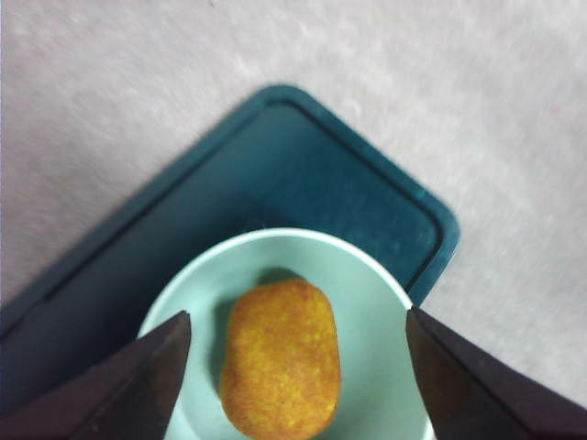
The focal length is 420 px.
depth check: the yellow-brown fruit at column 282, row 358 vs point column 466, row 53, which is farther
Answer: point column 466, row 53
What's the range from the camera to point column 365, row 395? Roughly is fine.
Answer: 21 centimetres
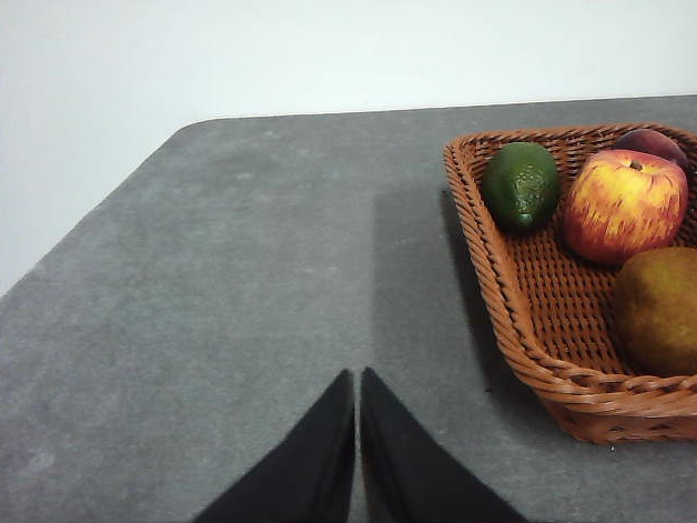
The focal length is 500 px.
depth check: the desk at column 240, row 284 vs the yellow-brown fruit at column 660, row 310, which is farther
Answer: the desk
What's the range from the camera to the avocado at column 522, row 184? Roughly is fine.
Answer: 35 centimetres
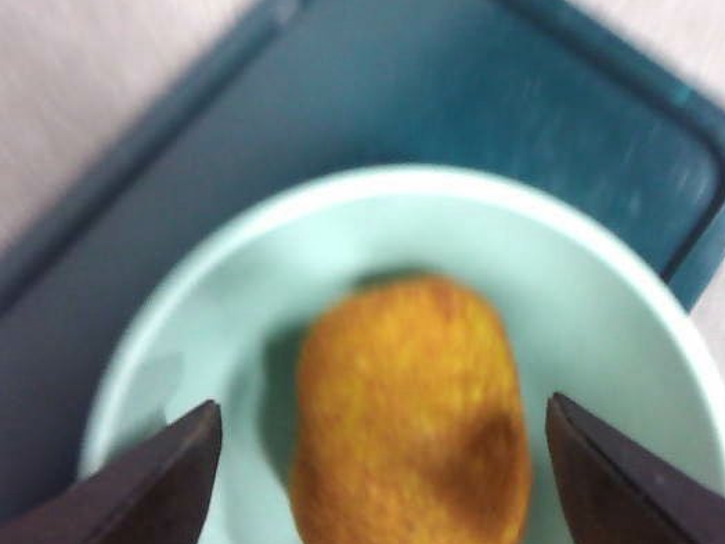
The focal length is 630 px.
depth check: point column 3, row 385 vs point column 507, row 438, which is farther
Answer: point column 3, row 385
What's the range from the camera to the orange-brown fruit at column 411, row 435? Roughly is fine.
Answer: 13 centimetres
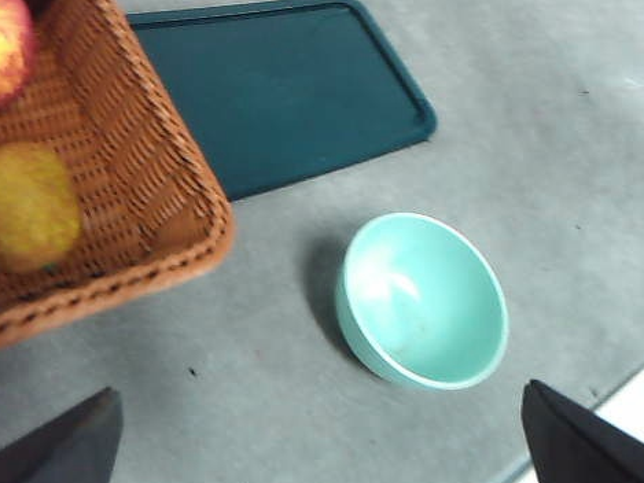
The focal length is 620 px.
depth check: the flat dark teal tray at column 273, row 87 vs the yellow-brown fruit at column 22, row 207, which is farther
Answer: the flat dark teal tray
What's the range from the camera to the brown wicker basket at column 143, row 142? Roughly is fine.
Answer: 38 centimetres
